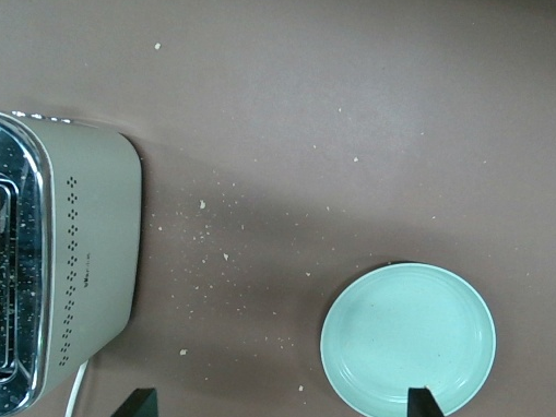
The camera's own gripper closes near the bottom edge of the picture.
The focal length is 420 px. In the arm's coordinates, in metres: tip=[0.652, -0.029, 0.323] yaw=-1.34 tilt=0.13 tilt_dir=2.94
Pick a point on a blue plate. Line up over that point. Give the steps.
Blue plate: at (410, 325)
Going straight down, the gripper lands at: (317, 231)
Error right in the picture ≈ 0.108 m
Error up in the picture ≈ -0.113 m
Picture right, in the arm's axes = (cos(yaw), sin(yaw)) = (cos(-1.34), sin(-1.34)) = (0.229, -0.973)
Picture up, in the arm's axes = (-sin(yaw), cos(yaw)) = (0.973, 0.229)
Move = error right × picture right + error up × picture up = 0.108 × (0.229, -0.973) + (-0.113) × (0.973, 0.229) = (-0.085, -0.131) m
Goal = tip + move = (0.652, -0.029) + (-0.085, -0.131) = (0.567, -0.160) m
Length of the move = √((-0.085)² + (-0.131)²) = 0.156 m
Already lined up (within 0.02 m)? 0.156 ≥ 0.02, so no
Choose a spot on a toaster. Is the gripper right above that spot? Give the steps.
Toaster: at (50, 186)
Going straight down, the gripper lands at: (317, 231)
Error right in the picture ≈ -0.192 m
Error up in the picture ≈ 0.071 m
Picture right, in the arm's axes = (cos(yaw), sin(yaw)) = (cos(-1.34), sin(-1.34)) = (0.229, -0.973)
Picture up, in the arm's axes = (-sin(yaw), cos(yaw)) = (0.973, 0.229)
Move = error right × picture right + error up × picture up = -0.192 × (0.229, -0.973) + 0.071 × (0.973, 0.229) = (0.025, 0.203) m
Goal = tip + move = (0.652, -0.029) + (0.025, 0.203) = (0.677, 0.174) m
Length of the move = √(0.025² + 0.203²) = 0.205 m
Lined up (within 0.02 m)? 0.205 ≥ 0.02, so no
